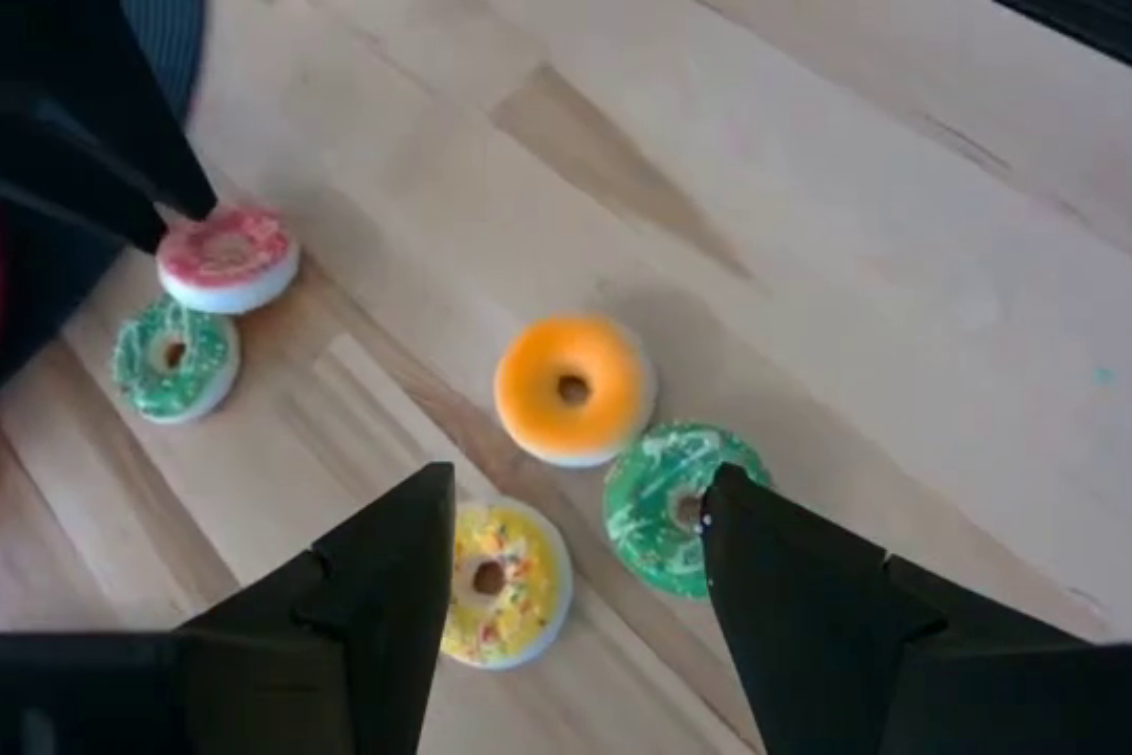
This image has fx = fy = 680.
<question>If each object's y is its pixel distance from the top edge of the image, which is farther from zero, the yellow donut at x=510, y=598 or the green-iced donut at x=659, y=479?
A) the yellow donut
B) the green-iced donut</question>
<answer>A)</answer>
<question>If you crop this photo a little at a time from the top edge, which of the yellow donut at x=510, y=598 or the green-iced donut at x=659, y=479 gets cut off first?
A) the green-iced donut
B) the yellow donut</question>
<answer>A)</answer>
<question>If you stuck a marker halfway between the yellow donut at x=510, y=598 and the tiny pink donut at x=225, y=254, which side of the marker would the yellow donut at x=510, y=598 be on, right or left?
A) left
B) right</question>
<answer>B)</answer>
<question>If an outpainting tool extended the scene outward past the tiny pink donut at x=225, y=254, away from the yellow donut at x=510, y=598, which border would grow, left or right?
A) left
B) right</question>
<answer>A)</answer>
